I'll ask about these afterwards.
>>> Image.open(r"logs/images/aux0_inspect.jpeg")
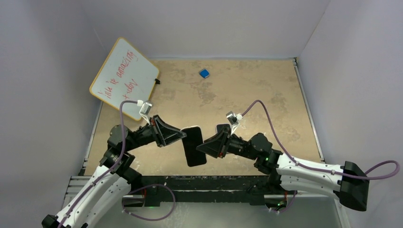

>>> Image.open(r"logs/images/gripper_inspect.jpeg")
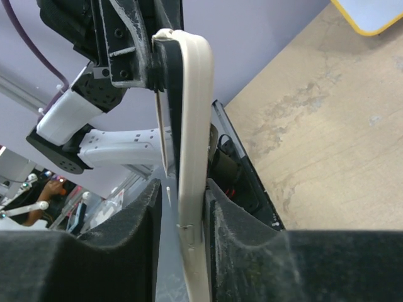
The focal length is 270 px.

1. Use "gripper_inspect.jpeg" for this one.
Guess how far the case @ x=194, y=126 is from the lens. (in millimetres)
114 mm.
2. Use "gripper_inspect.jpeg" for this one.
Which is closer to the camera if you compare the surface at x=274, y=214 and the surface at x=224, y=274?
The surface at x=224, y=274.
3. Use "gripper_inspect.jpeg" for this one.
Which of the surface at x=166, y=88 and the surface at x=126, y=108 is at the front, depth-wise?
The surface at x=166, y=88.
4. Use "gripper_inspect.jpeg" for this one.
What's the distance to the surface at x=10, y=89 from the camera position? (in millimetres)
617 mm.
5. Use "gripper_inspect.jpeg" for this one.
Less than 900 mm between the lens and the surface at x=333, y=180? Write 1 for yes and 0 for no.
1
